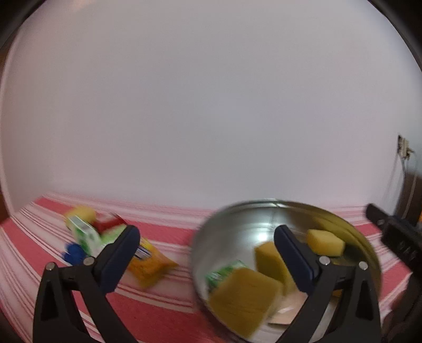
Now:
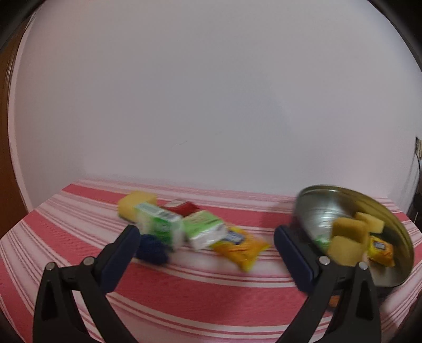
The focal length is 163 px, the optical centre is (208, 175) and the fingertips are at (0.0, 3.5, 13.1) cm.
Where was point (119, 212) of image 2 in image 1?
[66, 223]
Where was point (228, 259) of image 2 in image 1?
[132, 274]
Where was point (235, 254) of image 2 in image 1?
[137, 269]
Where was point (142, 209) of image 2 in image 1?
[73, 221]
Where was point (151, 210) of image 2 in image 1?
[78, 223]
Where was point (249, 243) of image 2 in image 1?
[151, 260]
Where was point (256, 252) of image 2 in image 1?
[157, 270]
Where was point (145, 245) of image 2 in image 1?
[73, 255]
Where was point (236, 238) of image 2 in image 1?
[143, 254]
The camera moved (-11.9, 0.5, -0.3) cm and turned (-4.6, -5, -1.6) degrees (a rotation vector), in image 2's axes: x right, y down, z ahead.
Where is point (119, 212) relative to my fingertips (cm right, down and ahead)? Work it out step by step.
In image 1: (66, 223)
Lens distortion: too large to triangulate
Depth ≈ 28.0 cm
Right of the camera ≈ -17.5 cm
Down from the camera ≈ 7.2 cm
Offset = (right, down, depth) − fingertips = (-17.5, 7.2, 28.0) − (0.0, 3.5, 13.1) = (-17.5, 3.7, 14.9) cm
Would the fingertips close on that exact spot? no
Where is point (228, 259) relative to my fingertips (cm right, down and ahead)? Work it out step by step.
In image 1: (132, 274)
Lens distortion: too large to triangulate
Depth ≈ 20.6 cm
Right of the camera ≈ 2.7 cm
Down from the camera ≈ 11.7 cm
Offset = (right, down, depth) − fingertips = (2.7, 11.7, 20.6) − (0.0, 3.5, 13.1) = (2.7, 8.2, 7.5) cm
Would the fingertips close on that exact spot? no
